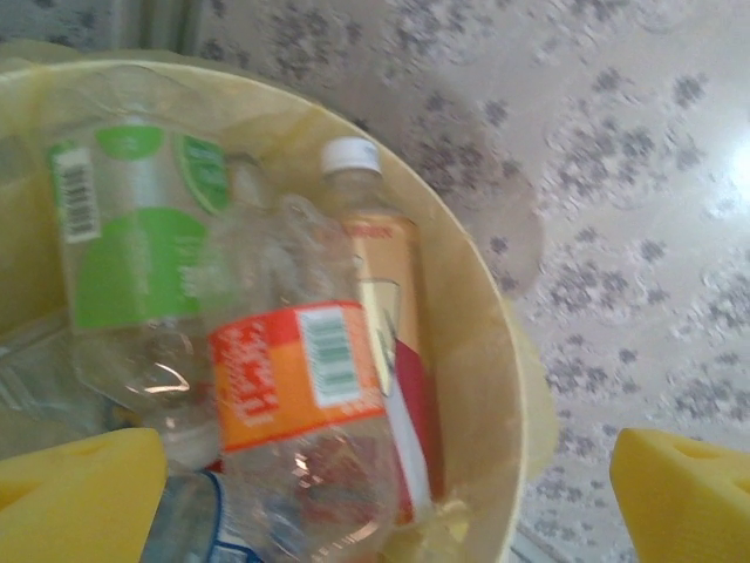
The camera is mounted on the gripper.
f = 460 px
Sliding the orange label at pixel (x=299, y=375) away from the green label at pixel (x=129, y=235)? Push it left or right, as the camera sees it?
Right.
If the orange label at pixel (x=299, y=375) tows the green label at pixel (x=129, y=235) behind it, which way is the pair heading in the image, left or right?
Right.
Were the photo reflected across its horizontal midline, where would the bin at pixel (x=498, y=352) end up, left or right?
Right.
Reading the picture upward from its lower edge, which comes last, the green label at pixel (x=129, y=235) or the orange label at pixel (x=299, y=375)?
The green label.
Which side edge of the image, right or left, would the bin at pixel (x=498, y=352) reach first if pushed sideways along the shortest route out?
Right.
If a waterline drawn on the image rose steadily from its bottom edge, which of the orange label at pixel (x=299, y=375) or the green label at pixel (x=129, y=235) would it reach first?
The orange label.
